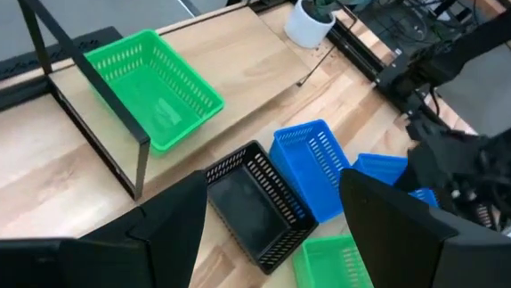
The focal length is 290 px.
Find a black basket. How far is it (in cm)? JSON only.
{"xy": [264, 213], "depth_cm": 45.1}
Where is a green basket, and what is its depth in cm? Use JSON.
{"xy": [171, 101], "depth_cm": 41.4}
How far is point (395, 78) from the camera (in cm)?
72.1
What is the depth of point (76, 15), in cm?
152.0
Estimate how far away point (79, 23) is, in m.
1.50
